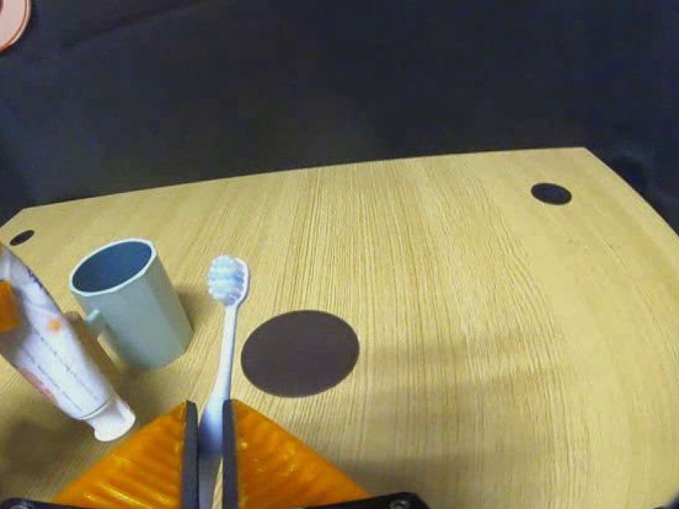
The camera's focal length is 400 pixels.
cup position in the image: 133,299
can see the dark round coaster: Yes.
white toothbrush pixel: 228,283
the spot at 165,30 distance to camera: 41.9 cm.
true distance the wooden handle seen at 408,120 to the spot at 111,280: Wooden handle not found.
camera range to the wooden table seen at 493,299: 35.1 cm.
